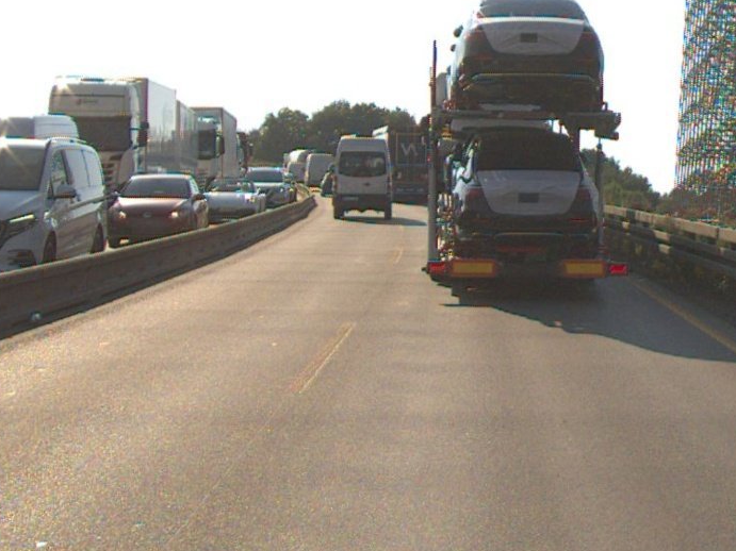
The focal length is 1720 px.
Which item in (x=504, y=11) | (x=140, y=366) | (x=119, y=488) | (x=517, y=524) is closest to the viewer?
(x=517, y=524)

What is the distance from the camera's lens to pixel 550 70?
68.1ft

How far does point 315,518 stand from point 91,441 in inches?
103

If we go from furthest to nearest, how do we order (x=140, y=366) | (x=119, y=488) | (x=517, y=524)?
(x=140, y=366) → (x=119, y=488) → (x=517, y=524)

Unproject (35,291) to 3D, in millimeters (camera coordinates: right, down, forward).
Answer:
(-3435, 155, 18403)

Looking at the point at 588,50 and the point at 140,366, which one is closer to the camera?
the point at 140,366

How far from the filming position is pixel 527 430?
1040 centimetres

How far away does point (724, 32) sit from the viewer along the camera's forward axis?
76545 millimetres

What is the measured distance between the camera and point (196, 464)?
928cm

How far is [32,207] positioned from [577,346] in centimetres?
924

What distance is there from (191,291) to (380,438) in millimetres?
12430

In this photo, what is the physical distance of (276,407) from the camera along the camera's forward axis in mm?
11613

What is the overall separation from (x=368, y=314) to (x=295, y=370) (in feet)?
17.9

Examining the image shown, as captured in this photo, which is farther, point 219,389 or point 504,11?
point 504,11

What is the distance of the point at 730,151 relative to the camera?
7339cm

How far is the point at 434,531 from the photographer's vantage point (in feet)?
24.6

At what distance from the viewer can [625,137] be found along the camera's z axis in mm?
22463

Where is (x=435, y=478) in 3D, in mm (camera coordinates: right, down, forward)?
(350, 993, 8928)

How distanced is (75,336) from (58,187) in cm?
739

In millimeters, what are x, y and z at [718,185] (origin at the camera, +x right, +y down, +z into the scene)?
(15747, -3808, 76279)

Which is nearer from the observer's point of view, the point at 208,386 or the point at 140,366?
the point at 208,386

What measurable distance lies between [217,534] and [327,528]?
479 mm

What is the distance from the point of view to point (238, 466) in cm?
927
